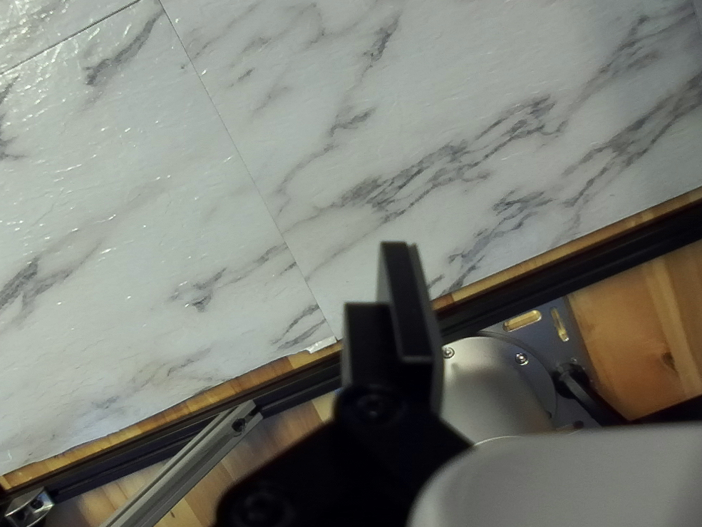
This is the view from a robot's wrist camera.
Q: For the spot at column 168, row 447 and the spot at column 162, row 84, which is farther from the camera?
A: the spot at column 168, row 447
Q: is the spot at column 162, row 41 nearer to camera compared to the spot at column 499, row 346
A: yes
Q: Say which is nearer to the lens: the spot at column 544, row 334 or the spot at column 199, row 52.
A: the spot at column 199, row 52
